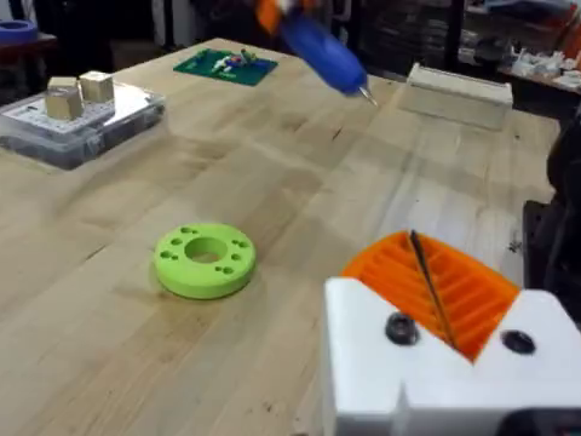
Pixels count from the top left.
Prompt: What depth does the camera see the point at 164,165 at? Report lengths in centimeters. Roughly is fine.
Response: 55 cm

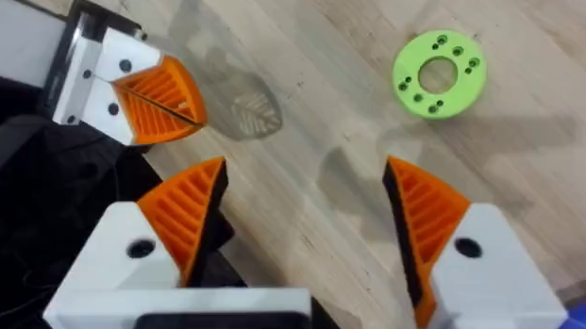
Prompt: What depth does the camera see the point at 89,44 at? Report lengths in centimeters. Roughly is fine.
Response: 27 cm

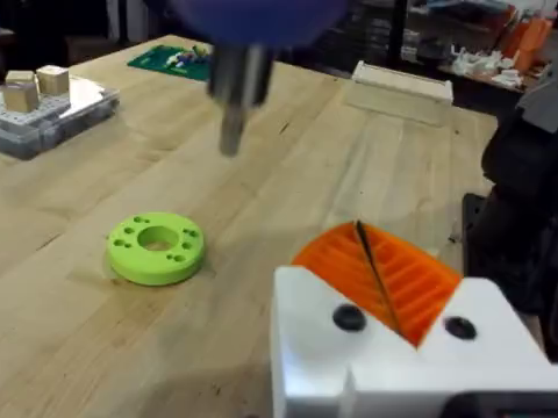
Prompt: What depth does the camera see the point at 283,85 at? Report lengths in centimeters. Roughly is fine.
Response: 85 cm

